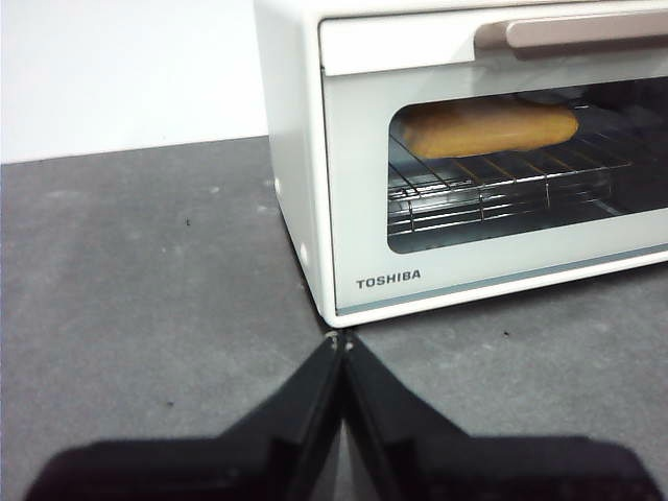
<question>Tell me whether the hand should shift up or down, as the wrist camera sees it, to point at the oven.</question>
<answer>Up</answer>
<question>Give the distance from the end effector fingertips to the beige bar handle. Give it in m.</question>
<answer>0.178 metres</answer>
<question>Is the oven to the gripper's left or to its right?</question>
<answer>Right</answer>
